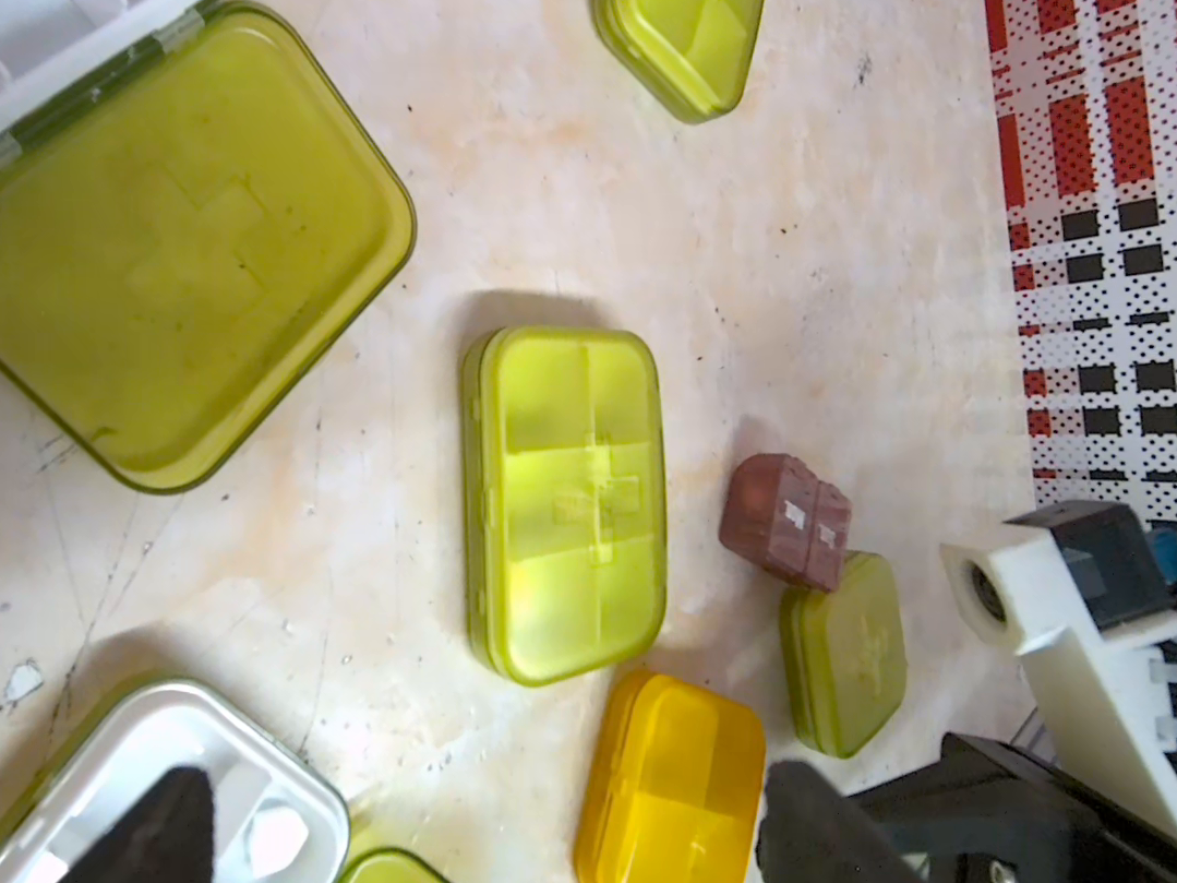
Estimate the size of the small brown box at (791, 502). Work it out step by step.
True size ≈ 4.2 cm
Edges: (775, 574), (801, 462)
Size in the image = √((801 − 775)² + (574 − 462)²) = 115 px
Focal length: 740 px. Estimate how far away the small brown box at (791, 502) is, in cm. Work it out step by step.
Distance from the camera = focal length × true size ÷ size in the image = 740 × 4.2 ÷ 115 = 27.0 cm
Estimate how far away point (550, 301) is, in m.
0.243
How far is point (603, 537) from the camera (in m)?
0.221
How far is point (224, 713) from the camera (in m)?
0.158
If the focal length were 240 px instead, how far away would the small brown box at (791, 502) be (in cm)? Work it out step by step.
Distance from the camera = focal length × true size ÷ size in the image = 240 × 4.2 ÷ 115 = 8.8 cm
